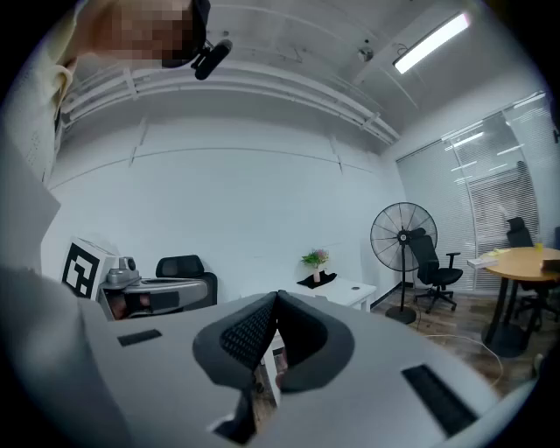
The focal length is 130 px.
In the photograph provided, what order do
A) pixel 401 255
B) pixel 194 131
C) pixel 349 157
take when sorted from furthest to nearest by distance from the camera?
pixel 349 157, pixel 401 255, pixel 194 131

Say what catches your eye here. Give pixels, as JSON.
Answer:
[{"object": "standing fan", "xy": [403, 238]}]

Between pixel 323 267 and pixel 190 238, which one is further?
pixel 323 267

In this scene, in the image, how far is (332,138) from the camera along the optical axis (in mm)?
1692

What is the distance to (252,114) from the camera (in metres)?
1.306

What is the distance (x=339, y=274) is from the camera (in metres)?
1.379

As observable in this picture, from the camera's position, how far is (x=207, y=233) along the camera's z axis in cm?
100.0

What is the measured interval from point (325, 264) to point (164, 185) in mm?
1718

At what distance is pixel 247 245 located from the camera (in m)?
1.095

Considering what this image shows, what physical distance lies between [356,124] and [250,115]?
1498 millimetres

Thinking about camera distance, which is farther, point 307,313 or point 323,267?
point 323,267

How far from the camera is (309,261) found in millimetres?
1150

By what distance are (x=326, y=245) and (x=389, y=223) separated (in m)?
0.820

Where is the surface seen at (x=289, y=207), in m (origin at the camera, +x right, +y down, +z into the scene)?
(0.101, -0.182, 1.277)

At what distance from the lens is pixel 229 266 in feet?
3.356

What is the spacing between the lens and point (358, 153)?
1.883 metres

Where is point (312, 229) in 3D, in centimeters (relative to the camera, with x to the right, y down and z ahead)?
(35.0, 3.4, 133.5)

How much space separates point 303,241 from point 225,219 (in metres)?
0.751
